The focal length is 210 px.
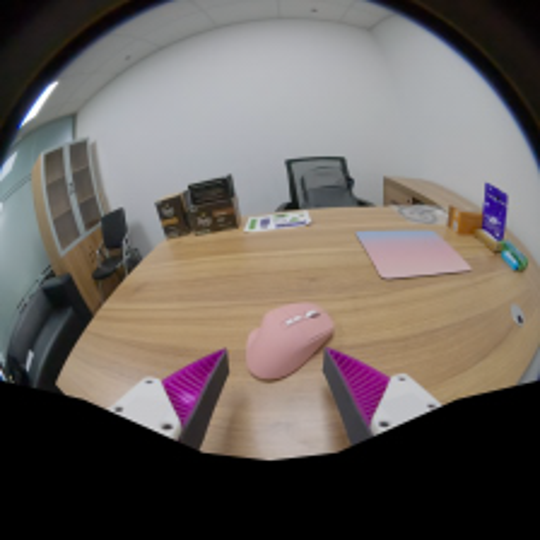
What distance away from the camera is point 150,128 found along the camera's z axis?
1.427 metres

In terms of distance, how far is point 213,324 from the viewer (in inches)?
12.37

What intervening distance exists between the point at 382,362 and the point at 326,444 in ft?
0.394

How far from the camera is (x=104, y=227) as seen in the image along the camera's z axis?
5.579ft

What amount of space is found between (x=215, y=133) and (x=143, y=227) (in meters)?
1.262

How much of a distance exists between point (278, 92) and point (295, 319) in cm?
184.1

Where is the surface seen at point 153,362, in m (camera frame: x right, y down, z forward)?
(-0.174, 0.138, 0.254)

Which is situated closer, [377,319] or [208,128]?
[377,319]

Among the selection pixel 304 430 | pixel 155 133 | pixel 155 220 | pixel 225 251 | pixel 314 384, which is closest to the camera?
pixel 304 430

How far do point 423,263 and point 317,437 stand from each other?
1.247 feet

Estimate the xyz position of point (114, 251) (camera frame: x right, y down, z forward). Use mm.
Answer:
(-1779, -200, 1912)

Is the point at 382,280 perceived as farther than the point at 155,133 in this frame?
No

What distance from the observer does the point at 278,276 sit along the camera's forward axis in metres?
0.400

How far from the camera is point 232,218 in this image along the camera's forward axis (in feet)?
2.077

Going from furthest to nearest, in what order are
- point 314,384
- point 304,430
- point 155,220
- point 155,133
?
1. point 155,220
2. point 155,133
3. point 314,384
4. point 304,430

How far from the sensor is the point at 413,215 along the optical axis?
581 mm

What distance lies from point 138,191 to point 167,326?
2095 mm

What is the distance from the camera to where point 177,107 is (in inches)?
52.42

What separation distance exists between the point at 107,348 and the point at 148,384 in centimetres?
31.4

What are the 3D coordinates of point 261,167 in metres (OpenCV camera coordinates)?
(-0.075, -0.866, 1.649)

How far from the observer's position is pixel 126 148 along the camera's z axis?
59.38 inches

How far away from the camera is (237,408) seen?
19.3 cm

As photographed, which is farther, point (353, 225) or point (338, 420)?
point (353, 225)
